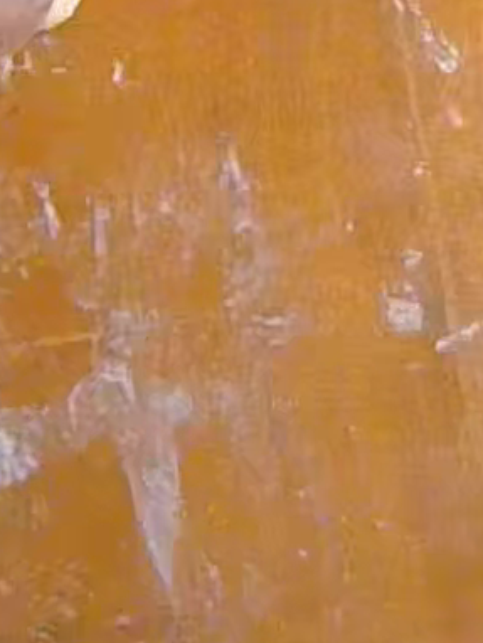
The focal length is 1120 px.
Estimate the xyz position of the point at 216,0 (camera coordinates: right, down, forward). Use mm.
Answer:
(-12, -156, 538)

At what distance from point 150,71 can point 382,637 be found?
11.21 inches

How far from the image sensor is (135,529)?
20.47 inches

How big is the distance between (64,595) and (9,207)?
179 millimetres

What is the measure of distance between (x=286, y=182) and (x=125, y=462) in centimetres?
15.1

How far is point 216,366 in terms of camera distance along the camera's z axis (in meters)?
0.522

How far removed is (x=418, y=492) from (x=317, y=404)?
0.061m

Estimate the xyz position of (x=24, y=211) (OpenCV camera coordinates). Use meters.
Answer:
(-0.102, -0.052, 0.527)

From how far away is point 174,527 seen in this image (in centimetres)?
51.9

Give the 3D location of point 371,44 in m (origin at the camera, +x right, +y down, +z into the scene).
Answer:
(0.063, -0.135, 0.536)

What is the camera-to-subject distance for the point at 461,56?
1.744 ft

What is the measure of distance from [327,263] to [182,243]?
0.226ft

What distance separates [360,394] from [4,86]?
223 mm

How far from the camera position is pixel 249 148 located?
20.94 inches

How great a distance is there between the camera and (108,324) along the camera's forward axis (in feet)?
1.713

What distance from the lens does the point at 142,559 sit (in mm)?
519

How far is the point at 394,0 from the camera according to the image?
537 mm

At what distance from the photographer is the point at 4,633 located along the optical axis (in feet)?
1.684
